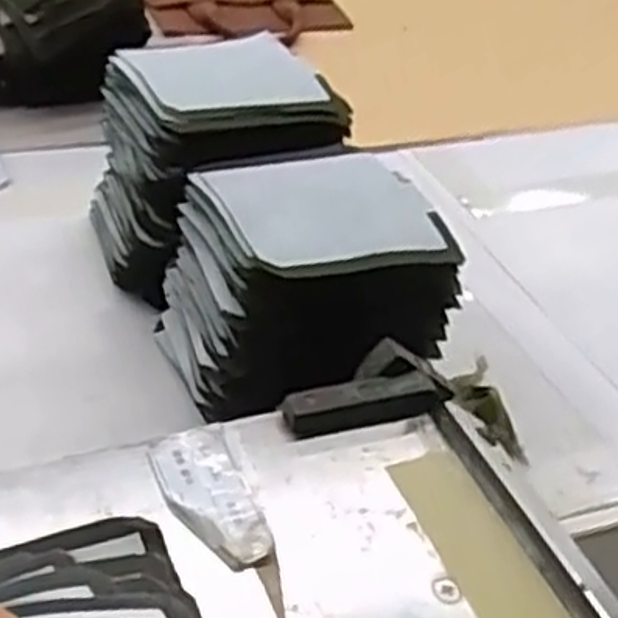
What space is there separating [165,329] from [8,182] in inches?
8.79

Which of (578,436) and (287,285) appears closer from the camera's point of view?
(287,285)

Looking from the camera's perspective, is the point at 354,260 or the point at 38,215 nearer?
the point at 354,260

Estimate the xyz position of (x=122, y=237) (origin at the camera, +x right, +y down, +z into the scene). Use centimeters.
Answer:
(-14.1, -5.4, 73.3)

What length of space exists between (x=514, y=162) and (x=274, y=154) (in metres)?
0.364

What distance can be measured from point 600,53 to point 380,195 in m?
0.803

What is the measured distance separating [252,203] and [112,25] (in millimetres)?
370

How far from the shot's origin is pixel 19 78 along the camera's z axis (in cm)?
89.6

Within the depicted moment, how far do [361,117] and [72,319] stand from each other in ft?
2.123

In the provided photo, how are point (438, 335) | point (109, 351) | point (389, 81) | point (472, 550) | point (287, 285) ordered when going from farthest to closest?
1. point (389, 81)
2. point (109, 351)
3. point (438, 335)
4. point (287, 285)
5. point (472, 550)

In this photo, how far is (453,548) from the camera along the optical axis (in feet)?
1.502

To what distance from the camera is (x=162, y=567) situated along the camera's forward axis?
427 mm

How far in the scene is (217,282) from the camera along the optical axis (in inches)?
24.24

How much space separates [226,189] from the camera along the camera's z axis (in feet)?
2.108

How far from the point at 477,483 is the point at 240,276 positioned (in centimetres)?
18.6

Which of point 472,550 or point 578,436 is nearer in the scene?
point 472,550

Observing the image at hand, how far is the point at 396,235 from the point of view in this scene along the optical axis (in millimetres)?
601

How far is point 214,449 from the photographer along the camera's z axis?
0.483 metres

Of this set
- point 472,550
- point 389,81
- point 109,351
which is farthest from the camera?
point 389,81

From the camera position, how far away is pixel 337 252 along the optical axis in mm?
585

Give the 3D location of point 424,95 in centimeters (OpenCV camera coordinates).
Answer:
(14.5, -27.0, 125.5)

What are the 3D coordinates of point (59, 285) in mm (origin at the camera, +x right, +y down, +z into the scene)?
(-194, -18, 755)

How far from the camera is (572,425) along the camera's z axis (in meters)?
0.701
